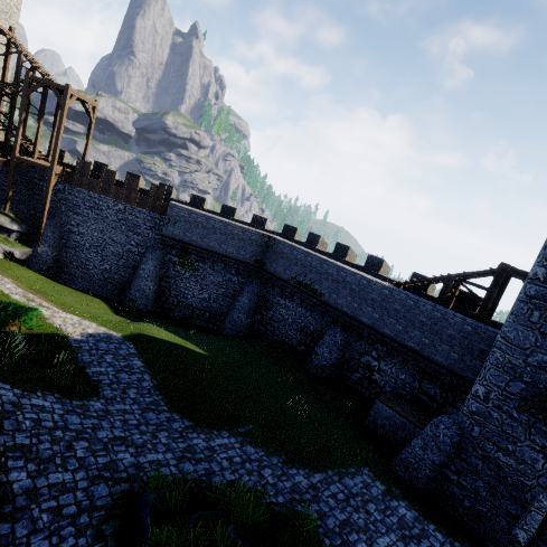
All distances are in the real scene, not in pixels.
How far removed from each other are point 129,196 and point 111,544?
2420 cm

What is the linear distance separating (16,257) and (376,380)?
27210mm

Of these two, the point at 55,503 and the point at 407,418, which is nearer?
the point at 55,503

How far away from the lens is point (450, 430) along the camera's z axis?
48.1 feet

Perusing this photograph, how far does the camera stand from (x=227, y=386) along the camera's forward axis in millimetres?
17115

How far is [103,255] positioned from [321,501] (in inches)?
957

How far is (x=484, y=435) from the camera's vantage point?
551 inches

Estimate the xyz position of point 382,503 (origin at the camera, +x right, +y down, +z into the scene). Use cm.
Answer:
(392, 839, 1307)

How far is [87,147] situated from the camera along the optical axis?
97.2ft

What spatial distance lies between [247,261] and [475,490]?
19406mm

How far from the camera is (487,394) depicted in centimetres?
1407

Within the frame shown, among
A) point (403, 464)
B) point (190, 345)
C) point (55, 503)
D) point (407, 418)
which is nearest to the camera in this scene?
point (55, 503)

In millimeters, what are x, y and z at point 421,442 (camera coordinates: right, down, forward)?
(6142, 7080, 15140)

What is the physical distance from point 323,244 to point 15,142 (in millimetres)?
24790

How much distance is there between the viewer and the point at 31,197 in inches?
1090

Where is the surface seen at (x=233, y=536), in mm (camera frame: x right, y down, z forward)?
(-935, 5980, 8026)

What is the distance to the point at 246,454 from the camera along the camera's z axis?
13.0 m

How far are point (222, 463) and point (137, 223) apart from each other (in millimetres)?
21093

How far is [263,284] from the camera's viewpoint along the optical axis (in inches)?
1096

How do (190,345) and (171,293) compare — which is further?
(171,293)

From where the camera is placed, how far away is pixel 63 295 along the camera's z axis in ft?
79.0

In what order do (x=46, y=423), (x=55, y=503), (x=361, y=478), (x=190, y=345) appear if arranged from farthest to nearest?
(x=190, y=345) → (x=361, y=478) → (x=46, y=423) → (x=55, y=503)
